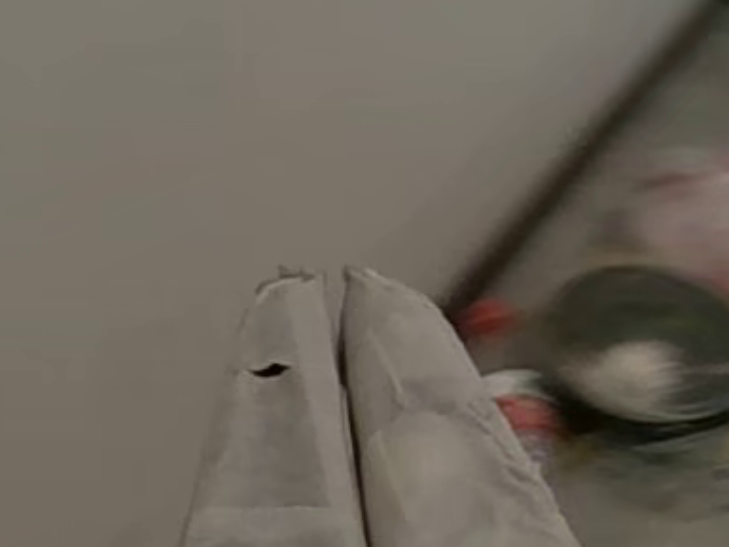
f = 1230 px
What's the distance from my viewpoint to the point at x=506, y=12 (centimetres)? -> around 88.8 centimetres
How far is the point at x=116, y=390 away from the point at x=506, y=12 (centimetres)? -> around 42.4 centimetres
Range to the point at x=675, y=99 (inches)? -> around 52.7 inches
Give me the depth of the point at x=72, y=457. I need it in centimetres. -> around 60.3 centimetres
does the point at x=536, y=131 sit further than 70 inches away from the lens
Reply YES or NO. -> NO
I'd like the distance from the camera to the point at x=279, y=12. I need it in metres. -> around 0.609 metres
